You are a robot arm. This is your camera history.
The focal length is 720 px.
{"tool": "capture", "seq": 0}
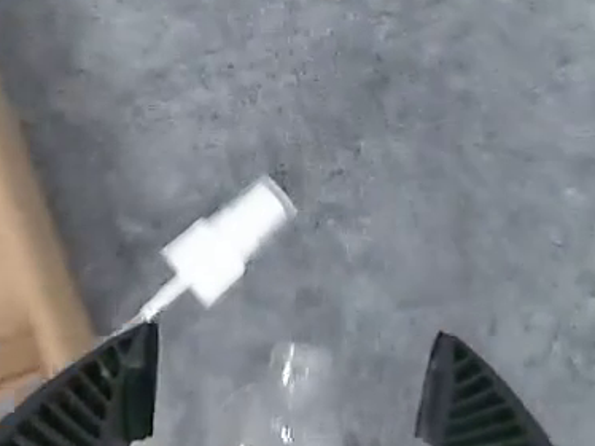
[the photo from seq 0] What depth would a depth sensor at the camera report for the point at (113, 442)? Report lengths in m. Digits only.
0.106

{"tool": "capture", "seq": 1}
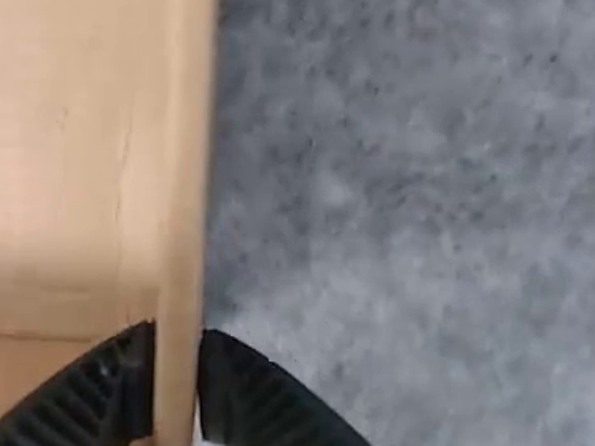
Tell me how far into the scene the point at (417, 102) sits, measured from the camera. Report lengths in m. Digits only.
0.141

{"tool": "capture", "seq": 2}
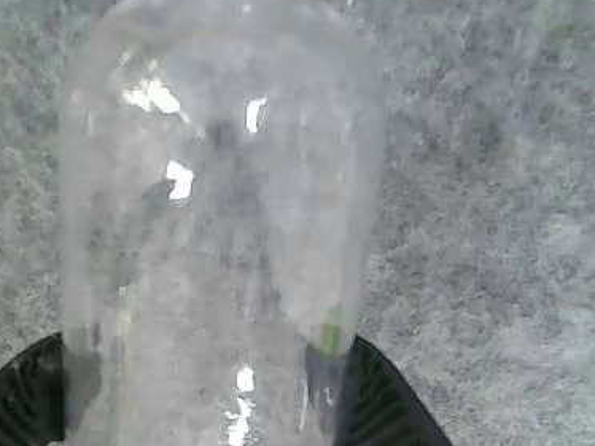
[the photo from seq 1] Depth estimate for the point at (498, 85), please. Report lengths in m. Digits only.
0.141

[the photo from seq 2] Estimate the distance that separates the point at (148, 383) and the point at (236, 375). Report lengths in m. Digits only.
0.016

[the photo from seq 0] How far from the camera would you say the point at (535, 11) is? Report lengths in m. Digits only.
0.267

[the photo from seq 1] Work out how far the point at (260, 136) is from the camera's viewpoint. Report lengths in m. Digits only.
0.140

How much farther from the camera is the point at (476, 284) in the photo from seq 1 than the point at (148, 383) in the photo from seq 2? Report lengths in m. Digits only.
0.023

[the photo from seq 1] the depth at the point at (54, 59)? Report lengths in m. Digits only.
0.141

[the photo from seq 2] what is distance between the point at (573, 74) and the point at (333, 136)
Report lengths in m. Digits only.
0.046

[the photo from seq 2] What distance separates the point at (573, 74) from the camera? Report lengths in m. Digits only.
0.133

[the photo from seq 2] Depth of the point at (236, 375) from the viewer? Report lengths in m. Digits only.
0.133

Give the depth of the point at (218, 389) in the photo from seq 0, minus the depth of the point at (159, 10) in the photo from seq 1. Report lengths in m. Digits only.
0.098

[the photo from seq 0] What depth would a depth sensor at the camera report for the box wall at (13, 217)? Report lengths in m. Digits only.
0.182

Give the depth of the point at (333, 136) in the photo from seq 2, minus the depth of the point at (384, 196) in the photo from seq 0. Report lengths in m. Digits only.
-0.131

